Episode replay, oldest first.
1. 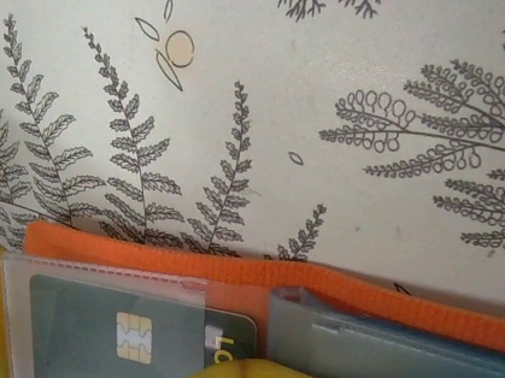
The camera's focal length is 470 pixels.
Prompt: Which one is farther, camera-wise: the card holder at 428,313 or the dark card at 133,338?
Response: dark card

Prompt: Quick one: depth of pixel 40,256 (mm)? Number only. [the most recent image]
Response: 117

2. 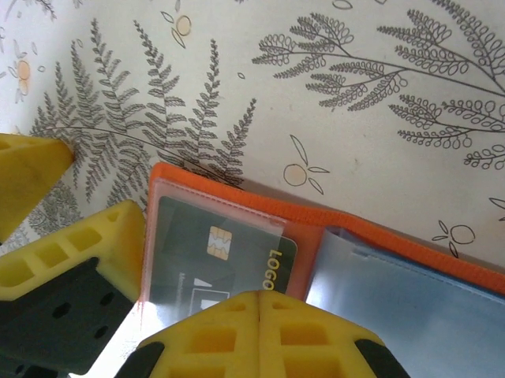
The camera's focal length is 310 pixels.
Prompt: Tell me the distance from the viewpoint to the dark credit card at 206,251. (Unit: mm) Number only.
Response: 106

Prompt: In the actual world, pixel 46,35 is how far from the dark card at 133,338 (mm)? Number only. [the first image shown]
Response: 77

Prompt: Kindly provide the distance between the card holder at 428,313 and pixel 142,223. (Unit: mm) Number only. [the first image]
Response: 65

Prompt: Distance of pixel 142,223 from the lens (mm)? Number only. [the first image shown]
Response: 111

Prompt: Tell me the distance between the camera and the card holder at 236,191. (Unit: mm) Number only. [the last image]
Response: 102

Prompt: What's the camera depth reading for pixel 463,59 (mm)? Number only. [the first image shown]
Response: 73

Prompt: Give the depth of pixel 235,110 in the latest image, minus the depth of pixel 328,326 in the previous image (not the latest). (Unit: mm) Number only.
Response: 33

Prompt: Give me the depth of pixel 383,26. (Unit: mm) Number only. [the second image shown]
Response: 86

